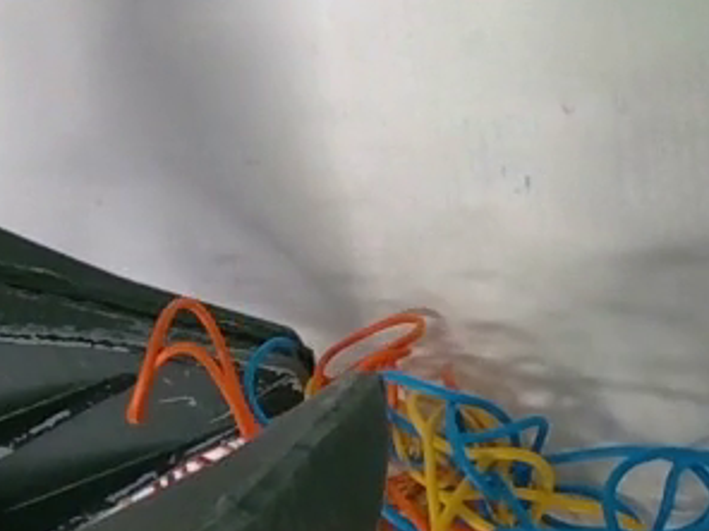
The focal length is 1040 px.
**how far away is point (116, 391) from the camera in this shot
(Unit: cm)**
22.3 cm.

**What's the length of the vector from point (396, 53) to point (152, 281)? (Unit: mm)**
137 mm.

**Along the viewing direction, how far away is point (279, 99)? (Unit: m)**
0.257 m.

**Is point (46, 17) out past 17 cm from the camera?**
Yes.

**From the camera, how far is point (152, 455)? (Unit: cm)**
23.2 cm.

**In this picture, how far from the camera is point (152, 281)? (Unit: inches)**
12.9 in.

